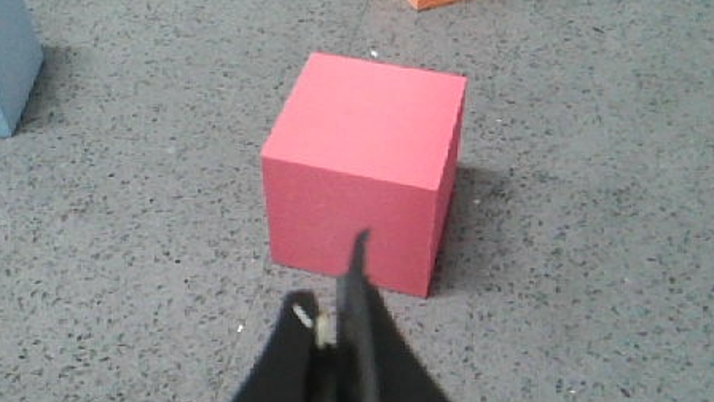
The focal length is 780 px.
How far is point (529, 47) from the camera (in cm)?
40.3
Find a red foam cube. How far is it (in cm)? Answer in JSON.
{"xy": [360, 149], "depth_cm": 26.7}
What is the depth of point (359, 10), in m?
0.43
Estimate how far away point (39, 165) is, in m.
0.35
